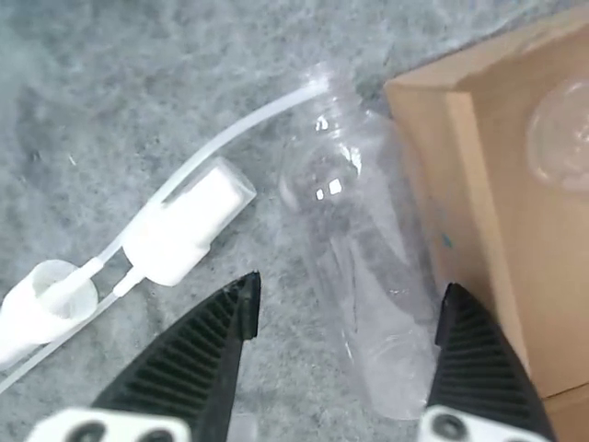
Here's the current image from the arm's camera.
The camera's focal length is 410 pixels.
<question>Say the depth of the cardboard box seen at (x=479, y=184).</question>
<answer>Around 4.2 inches.</answer>
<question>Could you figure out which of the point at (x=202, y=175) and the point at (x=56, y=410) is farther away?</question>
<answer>The point at (x=56, y=410).</answer>
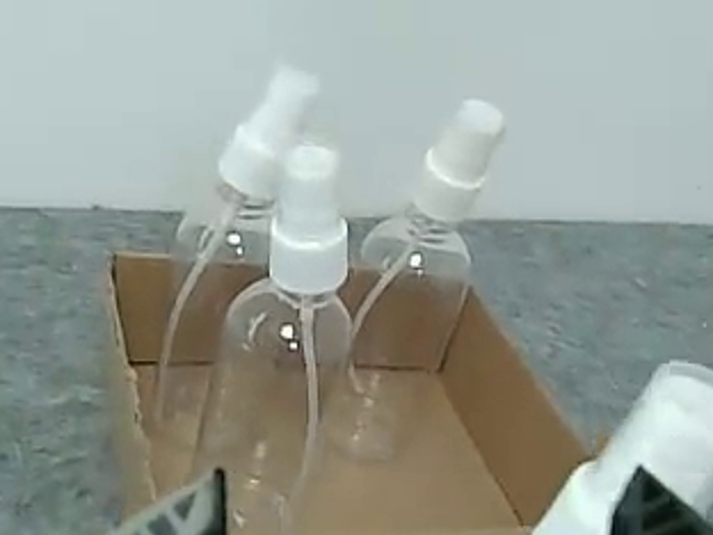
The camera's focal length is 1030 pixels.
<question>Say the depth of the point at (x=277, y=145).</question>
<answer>Around 13.3 inches.</answer>
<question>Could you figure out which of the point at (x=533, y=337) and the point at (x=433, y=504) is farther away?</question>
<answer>The point at (x=533, y=337).</answer>
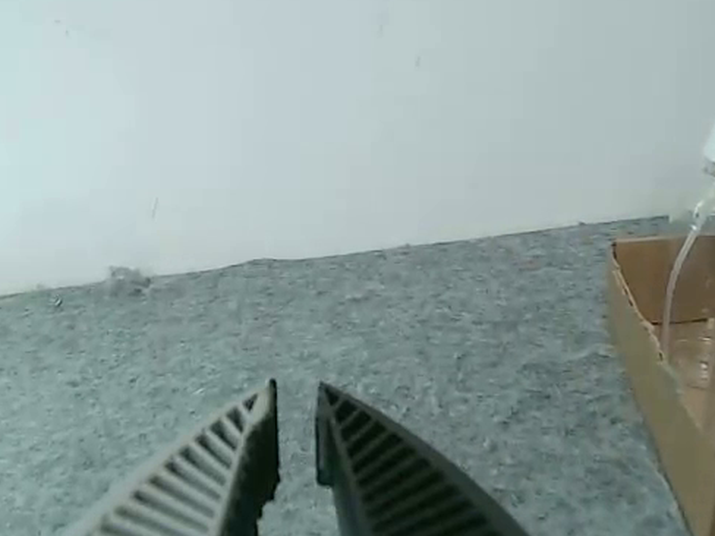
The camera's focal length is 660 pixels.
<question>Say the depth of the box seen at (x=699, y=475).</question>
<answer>Around 9.2 inches.</answer>
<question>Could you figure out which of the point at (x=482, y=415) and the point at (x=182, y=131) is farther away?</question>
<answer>The point at (x=182, y=131).</answer>
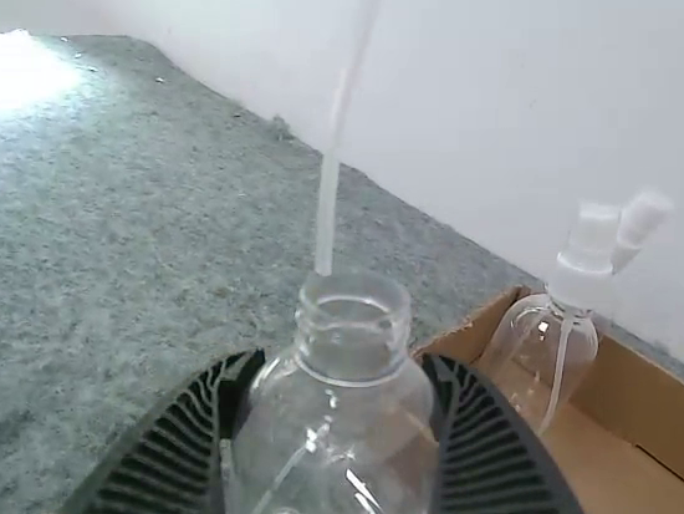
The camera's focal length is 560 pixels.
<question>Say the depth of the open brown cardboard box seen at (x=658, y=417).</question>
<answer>Around 12.8 inches.</answer>
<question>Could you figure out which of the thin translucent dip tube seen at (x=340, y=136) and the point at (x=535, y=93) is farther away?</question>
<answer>The thin translucent dip tube seen at (x=340, y=136).</answer>
